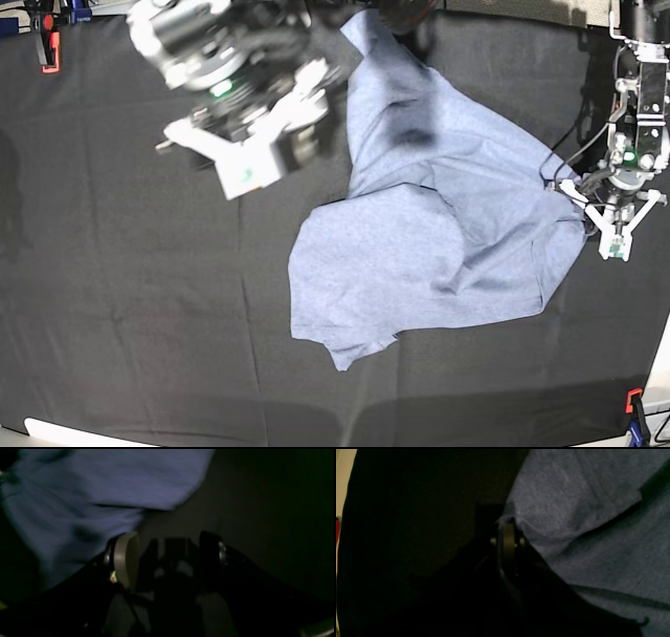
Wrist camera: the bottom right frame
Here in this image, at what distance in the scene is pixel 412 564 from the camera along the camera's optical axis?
146 mm

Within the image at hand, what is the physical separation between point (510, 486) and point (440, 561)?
95 mm

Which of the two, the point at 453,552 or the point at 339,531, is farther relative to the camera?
the point at 339,531

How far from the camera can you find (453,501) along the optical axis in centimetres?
14.2

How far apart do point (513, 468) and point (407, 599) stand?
16.1 cm

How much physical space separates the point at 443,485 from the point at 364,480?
0.121 meters

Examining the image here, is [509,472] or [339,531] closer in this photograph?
[509,472]

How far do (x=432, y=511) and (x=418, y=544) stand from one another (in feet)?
0.117

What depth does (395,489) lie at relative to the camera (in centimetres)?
16.5

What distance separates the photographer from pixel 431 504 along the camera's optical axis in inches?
5.85

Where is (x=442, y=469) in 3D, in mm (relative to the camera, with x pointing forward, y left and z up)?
(151, 62, 76)

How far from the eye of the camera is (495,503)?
0.129 metres

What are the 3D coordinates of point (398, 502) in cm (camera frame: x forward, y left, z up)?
(16.2, 11.7, 4.5)

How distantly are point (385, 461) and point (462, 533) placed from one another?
145mm

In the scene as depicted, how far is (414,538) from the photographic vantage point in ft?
0.488

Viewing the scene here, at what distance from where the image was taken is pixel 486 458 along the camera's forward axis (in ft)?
0.454

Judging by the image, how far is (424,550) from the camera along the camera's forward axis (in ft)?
0.472

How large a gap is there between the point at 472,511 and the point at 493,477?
3.6 cm

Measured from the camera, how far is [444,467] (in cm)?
15.0

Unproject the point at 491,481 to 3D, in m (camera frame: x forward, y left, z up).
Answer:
(0.134, 0.011, 0.057)
